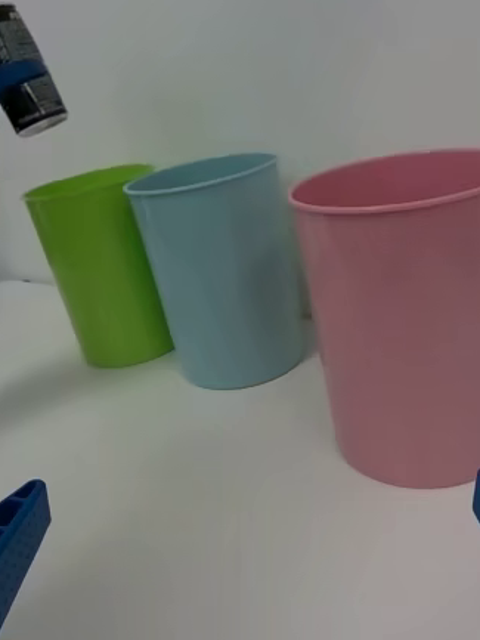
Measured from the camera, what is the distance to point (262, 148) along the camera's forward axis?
0.636m

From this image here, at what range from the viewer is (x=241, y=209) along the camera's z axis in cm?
52.1

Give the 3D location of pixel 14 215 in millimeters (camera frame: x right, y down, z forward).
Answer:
(-400, -186, 1041)

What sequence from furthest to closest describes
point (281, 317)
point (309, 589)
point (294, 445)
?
point (281, 317) > point (294, 445) > point (309, 589)

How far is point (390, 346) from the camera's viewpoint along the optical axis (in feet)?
1.223

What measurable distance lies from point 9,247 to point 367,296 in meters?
0.912

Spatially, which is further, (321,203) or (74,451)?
(74,451)

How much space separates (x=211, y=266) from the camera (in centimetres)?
54.0

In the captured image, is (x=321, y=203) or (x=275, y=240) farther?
(x=275, y=240)

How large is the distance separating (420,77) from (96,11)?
403 mm

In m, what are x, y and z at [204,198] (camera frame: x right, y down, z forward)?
(-0.031, -0.105, 0.508)

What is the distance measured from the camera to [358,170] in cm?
46.8

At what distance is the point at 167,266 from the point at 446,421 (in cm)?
29.7

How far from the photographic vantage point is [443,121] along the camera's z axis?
1.655ft

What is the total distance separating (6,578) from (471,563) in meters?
0.322

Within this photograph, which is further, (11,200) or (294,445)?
(11,200)

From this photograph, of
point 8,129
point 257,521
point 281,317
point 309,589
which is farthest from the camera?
point 8,129

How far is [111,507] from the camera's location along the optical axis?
1.584ft

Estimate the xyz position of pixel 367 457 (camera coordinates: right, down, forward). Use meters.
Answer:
(0.096, 0.104, 0.437)

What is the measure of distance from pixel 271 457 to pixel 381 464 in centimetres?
10.6

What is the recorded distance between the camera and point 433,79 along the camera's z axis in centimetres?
49.1

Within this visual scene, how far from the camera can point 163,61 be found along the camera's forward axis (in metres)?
0.661

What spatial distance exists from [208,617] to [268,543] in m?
0.067
